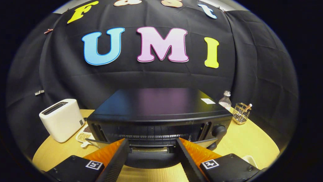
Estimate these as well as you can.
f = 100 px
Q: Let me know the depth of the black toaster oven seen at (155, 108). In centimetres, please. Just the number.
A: 22.2
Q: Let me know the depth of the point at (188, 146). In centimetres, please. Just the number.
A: 10.7
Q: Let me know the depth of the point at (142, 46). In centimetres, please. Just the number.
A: 57.1
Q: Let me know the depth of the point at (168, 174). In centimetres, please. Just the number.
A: 18.3
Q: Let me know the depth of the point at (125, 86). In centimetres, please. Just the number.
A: 62.2
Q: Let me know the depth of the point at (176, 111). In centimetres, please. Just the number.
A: 20.8
